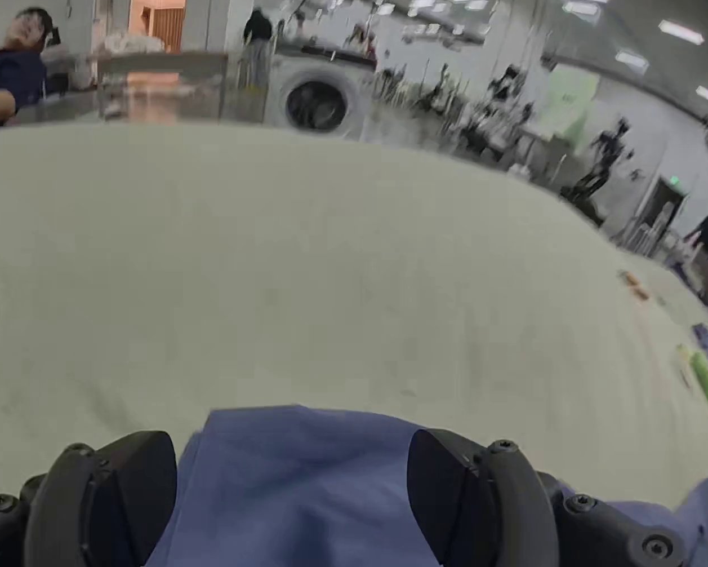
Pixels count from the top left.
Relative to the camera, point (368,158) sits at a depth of 66.4cm.
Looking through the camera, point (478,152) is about 438.2cm away.
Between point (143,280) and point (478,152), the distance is 503.9cm.
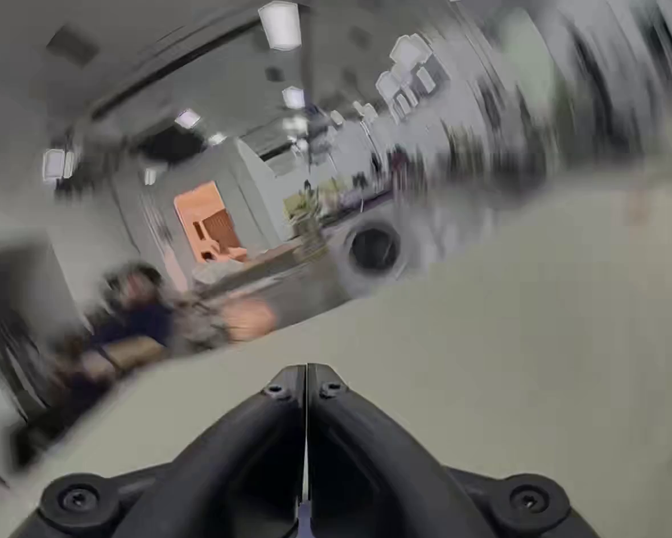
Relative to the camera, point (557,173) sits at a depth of 373.7cm.
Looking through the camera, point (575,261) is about 68.7cm away.
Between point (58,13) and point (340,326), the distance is 581.9cm.
